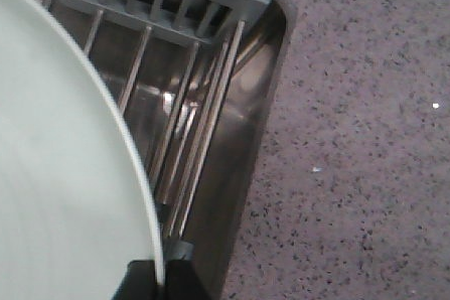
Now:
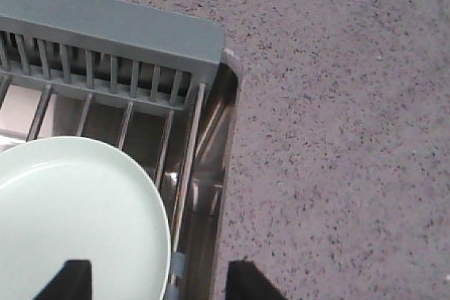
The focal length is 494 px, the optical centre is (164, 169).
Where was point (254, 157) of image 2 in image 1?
[292, 134]
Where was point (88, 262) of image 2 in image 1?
on the gripper
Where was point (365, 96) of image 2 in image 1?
[438, 66]
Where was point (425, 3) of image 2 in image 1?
out of view
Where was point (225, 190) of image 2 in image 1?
[252, 172]
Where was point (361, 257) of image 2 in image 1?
[394, 267]
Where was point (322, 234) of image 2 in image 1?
[355, 236]
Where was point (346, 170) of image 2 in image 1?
[397, 161]
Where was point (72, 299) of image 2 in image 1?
on the gripper
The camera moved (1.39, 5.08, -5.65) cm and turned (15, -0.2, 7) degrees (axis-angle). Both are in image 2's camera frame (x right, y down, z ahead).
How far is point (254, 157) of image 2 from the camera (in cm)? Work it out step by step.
In image 1: (292, 134)
Lens distortion: small
With the camera's turn undone = (292, 134) rotated by (-15, 0.2, -7) degrees = (298, 248)
Disparity in y = 248 - 157 = 91 px
Pixels from centre = 248 - 169 = 79 px
Depth = (focal length * move down - pixels from centre * move ahead) / disparity = (494 * 5.08 - 79 * (-5.65)) / 91 = (2509.52 - (-446.35)) / 91 = 2955.87 / 91 = 32.5 cm
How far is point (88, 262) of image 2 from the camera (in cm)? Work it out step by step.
In image 1: it moves with the camera, so can't triangulate
Depth by eye ≈ 11.3 cm
